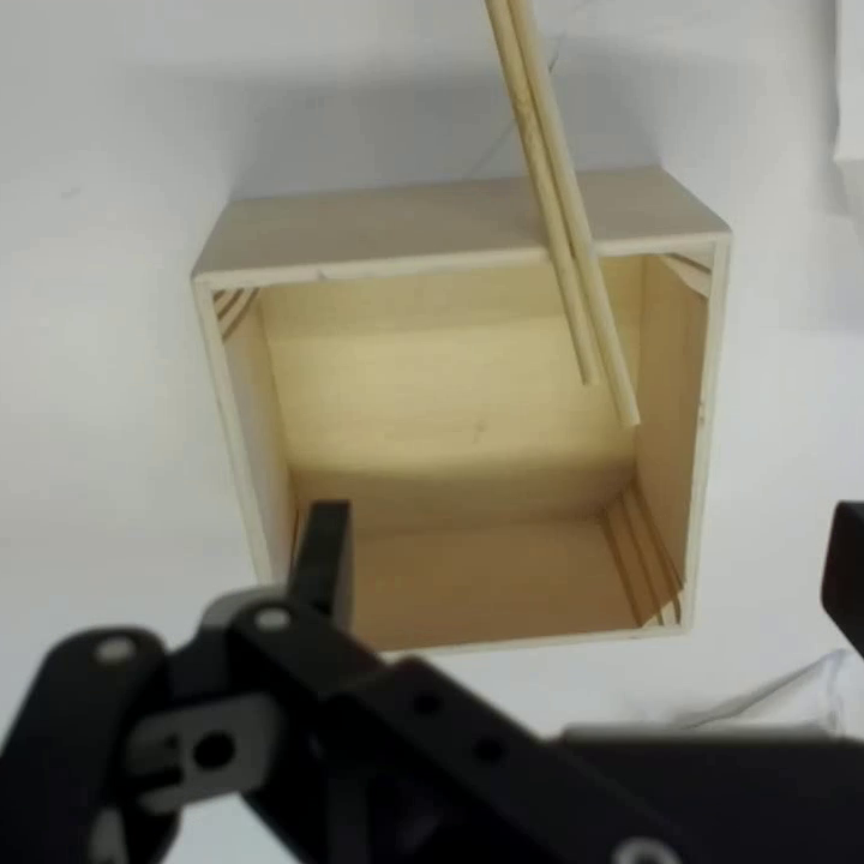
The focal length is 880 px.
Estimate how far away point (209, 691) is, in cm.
11.1
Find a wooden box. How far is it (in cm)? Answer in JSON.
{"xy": [406, 400], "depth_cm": 28.7}
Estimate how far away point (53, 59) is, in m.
0.229
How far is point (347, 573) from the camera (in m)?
0.140
